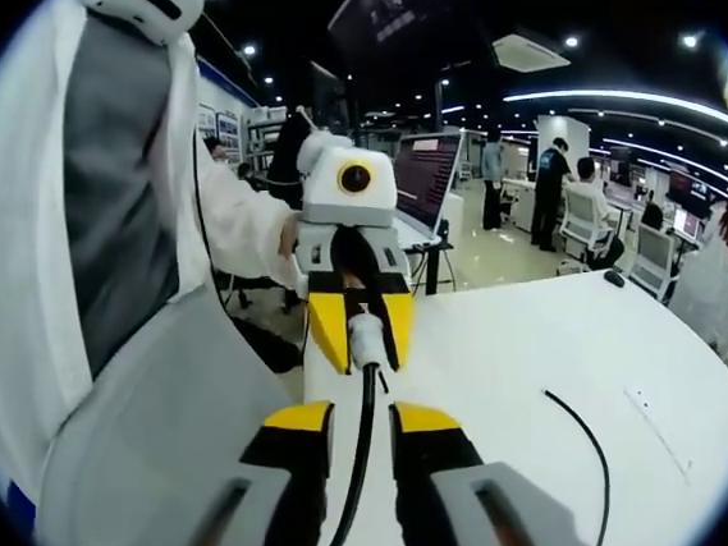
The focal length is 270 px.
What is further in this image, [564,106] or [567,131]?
[567,131]

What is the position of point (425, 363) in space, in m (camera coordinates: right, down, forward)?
(0.108, 0.159, 0.446)

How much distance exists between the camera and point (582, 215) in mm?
2035

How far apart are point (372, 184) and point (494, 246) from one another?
11.106 feet

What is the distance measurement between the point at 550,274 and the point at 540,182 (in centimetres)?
133.9

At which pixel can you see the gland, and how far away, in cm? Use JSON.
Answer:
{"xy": [364, 338], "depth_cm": 14.9}

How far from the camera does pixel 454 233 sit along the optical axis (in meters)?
2.038

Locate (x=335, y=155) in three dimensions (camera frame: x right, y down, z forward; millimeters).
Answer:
(-22, -93, 199)

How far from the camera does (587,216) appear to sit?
1.964m

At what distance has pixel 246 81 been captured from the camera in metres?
3.206

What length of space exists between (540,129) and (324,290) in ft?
22.722

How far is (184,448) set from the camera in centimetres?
16.2

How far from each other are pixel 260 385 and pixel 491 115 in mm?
6248

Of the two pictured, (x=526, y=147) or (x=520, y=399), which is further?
(x=526, y=147)

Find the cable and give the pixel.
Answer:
[364,423]

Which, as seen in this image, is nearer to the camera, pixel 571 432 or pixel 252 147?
pixel 571 432

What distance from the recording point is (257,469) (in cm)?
5.7

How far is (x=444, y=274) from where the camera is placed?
2.169 meters

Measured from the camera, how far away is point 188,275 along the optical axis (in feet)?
0.779
